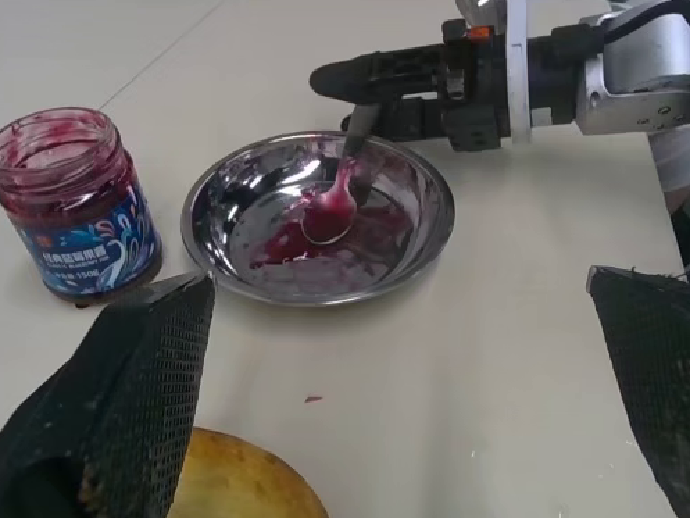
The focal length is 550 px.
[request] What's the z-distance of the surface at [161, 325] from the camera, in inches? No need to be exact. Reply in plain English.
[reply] Estimated at 3 inches.
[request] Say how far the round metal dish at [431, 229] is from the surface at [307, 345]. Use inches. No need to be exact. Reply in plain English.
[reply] It comes to 3 inches.
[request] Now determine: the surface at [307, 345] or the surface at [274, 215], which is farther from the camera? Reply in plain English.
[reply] That's the surface at [274, 215].
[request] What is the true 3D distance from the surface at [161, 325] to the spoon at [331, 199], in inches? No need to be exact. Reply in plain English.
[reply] ~9 inches
